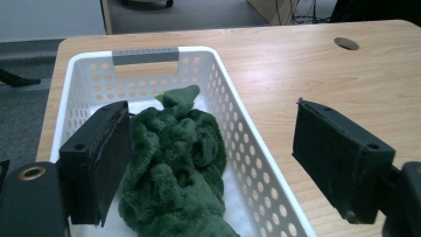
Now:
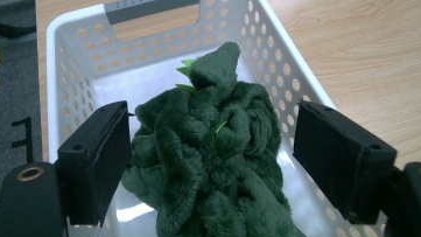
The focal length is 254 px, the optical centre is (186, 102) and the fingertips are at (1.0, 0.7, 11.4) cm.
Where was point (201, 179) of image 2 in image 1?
[156, 149]
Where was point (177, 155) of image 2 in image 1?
[143, 135]
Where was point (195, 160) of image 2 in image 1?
[154, 139]
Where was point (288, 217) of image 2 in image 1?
[219, 206]
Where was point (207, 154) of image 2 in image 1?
[162, 137]
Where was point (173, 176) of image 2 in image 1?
[137, 146]
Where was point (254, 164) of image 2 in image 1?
[203, 173]
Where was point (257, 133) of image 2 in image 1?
[204, 146]
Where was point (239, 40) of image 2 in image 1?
[206, 91]
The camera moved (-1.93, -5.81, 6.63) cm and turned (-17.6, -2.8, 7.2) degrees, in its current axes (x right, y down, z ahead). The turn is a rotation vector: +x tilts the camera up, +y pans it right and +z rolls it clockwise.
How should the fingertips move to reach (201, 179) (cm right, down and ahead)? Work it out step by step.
Same point in image 1: (156, 149)
Lens distortion: small
With the camera's turn undone = (156, 149) rotated by (17.6, 2.8, -7.2) degrees = (170, 73)
Disparity in y = 73 - 179 = -106 px
Pixels from centre = 73 - 102 = -29 px
Depth = (focal length × move down - pixels from centre × move ahead) / disparity = (254 × (-5.81) - (-29) × 6.63) / (-106) = (-1475.74 - (-192.27)) / (-106) = -1283.47 / (-106) = 12.1 cm
Right of the camera = (x - centre x) × depth / focal length = (201 - 186) × 12.1 / 254 = 0.7 cm
Down from the camera = (y - centre y) × depth / focal length = (179 - 102) × 12.1 / 254 = 3.7 cm
From the fingertips = (right, down, depth) - fingertips = (0.7, 3.7, 12.1) - (1.0, 0.7, 11.4) = (-0.3, 3.0, 0.7) cm
Between the fingers? no
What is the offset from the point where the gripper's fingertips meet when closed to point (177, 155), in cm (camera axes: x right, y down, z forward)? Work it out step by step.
Same point in image 1: (143, 135)
Lens distortion: small
With the camera's turn undone = (143, 135) rotated by (17.6, 2.8, -7.2) degrees = (155, 61)
Disparity in y = 61 - 155 = -94 px
Pixels from centre = 61 - 102 = -41 px
Depth = (focal length × move down - pixels from centre × move ahead) / disparity = (254 × (-5.81) - (-41) × 6.63) / (-94) = (-1475.74 - (-271.83)) / (-94) = -1203.91 / (-94) = 12.8 cm
Right of the camera = (x - centre x) × depth / focal length = (177 - 186) × 12.8 / 254 = -0.5 cm
Down from the camera = (y - centre y) × depth / focal length = (155 - 102) × 12.8 / 254 = 2.7 cm
From the fingertips = (right, down, depth) - fingertips = (-0.5, 2.7, 12.8) - (1.0, 0.7, 11.4) = (-1.5, 2.0, 1.4) cm
Between the fingers? no
